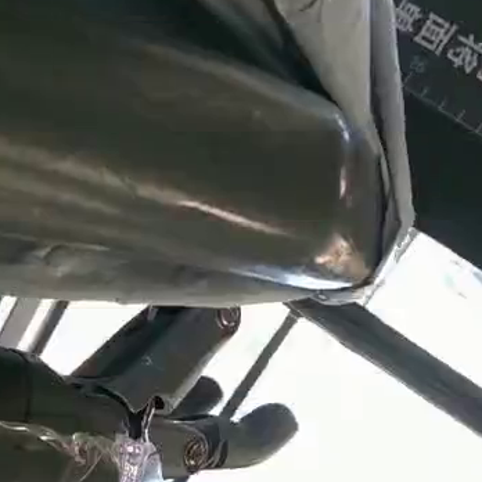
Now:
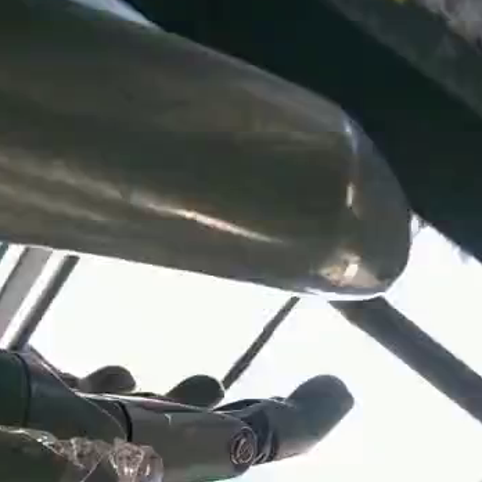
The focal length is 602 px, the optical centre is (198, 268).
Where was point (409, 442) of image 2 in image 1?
[414, 460]
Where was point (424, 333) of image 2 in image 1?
[418, 349]
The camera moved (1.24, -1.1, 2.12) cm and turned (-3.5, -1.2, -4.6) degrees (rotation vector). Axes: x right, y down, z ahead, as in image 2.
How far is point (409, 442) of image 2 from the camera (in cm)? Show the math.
In image 1: (414, 460)
Lens distortion: small
With the camera's turn undone = (414, 460) rotated by (3.5, 1.2, 4.6) degrees = (410, 438)
Parallax in y = 438 - 442 = -4 px, too small to triangulate
Depth by eye ≈ 256.6 cm
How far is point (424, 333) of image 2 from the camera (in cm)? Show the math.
In image 1: (418, 349)
Lens distortion: small
With the camera's turn undone = (418, 349) rotated by (3.5, 1.2, 4.6) degrees = (425, 330)
Parallax in y = 330 - 333 = -3 px, too small to triangulate
Depth by eye ≈ 261.9 cm
